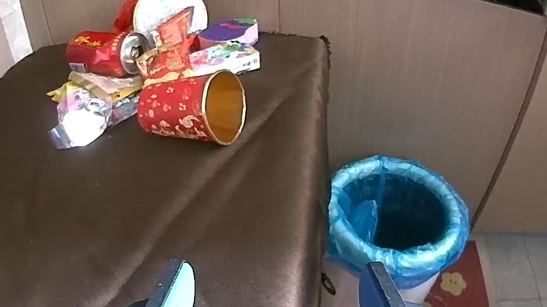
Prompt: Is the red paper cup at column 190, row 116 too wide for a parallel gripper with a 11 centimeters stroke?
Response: nope

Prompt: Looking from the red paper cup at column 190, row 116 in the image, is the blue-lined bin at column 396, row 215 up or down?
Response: down

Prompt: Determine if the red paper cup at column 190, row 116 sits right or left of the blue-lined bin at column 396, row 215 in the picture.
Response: left

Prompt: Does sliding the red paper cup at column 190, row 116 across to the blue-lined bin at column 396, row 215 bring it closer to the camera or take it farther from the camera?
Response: farther

